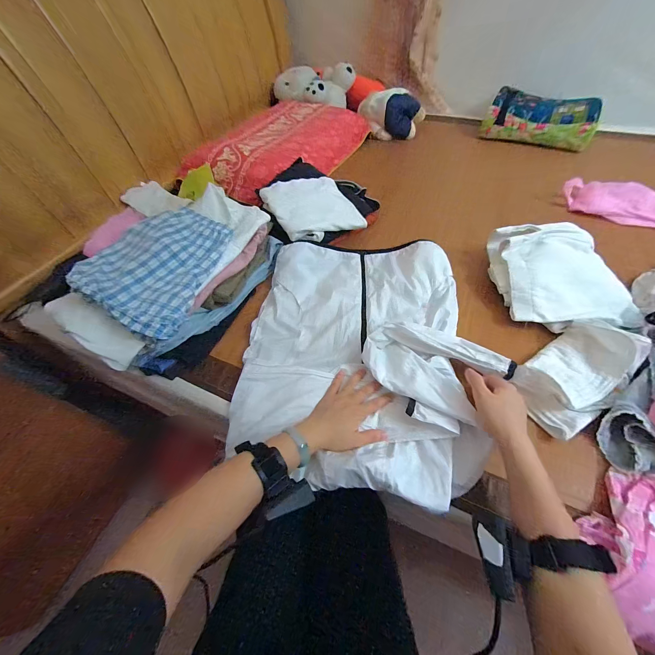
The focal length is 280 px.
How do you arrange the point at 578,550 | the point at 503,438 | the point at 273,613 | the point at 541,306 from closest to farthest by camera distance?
the point at 578,550, the point at 503,438, the point at 273,613, the point at 541,306

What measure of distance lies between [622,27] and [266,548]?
196.3 centimetres

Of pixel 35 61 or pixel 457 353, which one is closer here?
pixel 457 353

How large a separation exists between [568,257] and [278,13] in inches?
56.39

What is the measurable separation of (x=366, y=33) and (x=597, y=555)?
1.737 m

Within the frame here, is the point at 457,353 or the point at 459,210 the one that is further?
the point at 459,210

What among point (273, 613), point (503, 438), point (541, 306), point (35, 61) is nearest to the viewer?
point (503, 438)

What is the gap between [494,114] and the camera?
3.303 feet

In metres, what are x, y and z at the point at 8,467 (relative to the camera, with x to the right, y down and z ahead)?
(-0.571, 0.252, 0.503)

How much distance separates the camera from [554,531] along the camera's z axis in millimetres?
286

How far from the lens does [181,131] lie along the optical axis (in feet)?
2.896

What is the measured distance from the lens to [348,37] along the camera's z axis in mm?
1207

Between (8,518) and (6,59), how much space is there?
34.55 inches

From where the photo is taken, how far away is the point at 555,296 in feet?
1.751

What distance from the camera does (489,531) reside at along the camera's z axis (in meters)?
0.301

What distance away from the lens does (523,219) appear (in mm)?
742

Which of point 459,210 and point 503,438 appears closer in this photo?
point 503,438

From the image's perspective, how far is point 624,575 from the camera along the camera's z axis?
30.0 cm

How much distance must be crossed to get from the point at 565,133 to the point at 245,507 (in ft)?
4.414

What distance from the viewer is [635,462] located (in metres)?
0.386

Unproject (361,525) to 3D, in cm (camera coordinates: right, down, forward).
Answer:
(6.0, 34.8, 49.3)

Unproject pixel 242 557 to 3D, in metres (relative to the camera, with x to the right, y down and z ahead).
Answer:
(-0.135, 0.366, 0.446)

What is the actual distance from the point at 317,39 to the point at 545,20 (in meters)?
0.892
